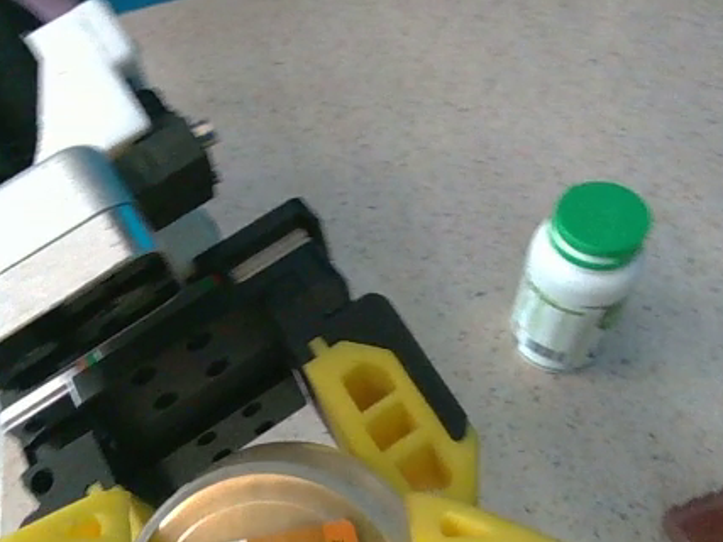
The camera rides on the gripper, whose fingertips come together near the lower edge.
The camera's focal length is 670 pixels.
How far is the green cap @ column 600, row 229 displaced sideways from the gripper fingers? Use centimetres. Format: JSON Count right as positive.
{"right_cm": 14.0}
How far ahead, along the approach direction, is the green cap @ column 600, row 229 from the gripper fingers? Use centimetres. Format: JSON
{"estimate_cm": 19.8}
